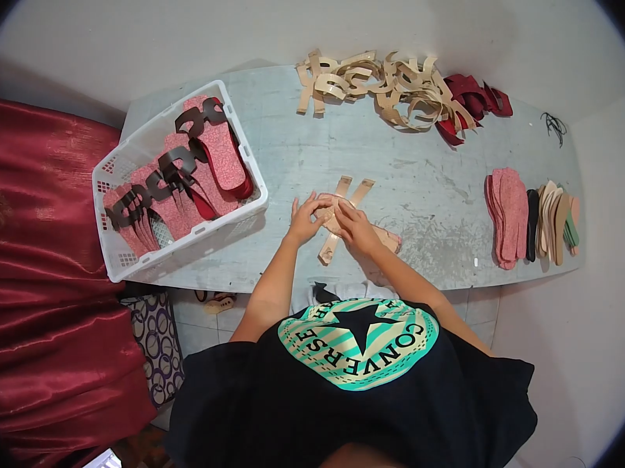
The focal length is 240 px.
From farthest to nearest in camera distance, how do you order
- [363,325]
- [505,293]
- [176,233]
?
[505,293] → [176,233] → [363,325]

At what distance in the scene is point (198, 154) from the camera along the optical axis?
0.488m

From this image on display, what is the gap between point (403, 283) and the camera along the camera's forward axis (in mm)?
419

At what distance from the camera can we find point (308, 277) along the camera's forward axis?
1.891ft

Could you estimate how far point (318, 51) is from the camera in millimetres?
546

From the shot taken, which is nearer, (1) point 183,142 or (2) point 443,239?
(1) point 183,142

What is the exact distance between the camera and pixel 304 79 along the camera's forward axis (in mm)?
609

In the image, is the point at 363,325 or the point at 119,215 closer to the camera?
the point at 363,325

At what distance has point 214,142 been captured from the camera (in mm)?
448

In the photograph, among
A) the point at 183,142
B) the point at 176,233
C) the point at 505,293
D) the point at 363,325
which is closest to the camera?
the point at 363,325

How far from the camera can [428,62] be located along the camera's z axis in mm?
499

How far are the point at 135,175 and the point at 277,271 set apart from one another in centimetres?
41.1

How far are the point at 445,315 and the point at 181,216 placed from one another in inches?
23.55

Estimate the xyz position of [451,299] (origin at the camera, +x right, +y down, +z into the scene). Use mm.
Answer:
(914, 428, 1345)

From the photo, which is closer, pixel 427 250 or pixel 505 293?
pixel 427 250

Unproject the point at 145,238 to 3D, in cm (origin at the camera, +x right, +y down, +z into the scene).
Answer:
(-45.8, 1.4, 54.4)

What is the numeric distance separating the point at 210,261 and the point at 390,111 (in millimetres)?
618

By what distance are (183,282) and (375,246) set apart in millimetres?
514

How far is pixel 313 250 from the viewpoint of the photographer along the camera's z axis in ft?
1.929

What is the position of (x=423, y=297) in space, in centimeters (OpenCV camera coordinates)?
(19.1, 11.0, 37.1)

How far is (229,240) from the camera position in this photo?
0.598 m

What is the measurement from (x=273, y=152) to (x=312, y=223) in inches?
8.89

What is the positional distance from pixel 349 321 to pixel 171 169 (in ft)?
1.636
